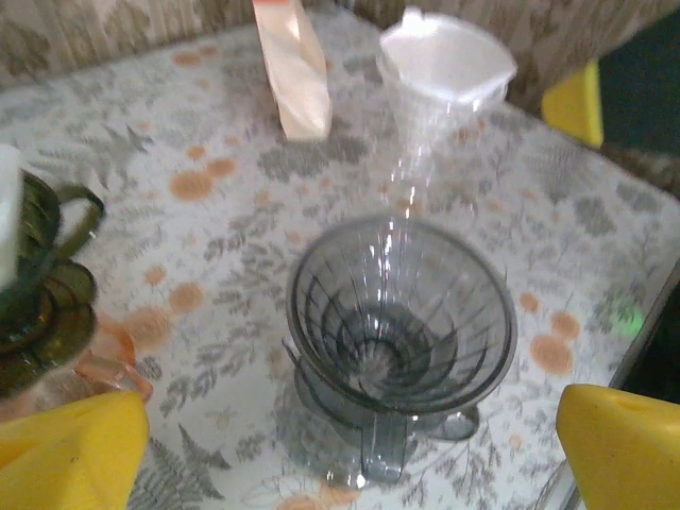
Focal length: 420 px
**remaining end effector advance to the grey dripper at (403,319) (mm)?**
133

**Left or right of the gripper: the grey dripper at (403,319)?**
right

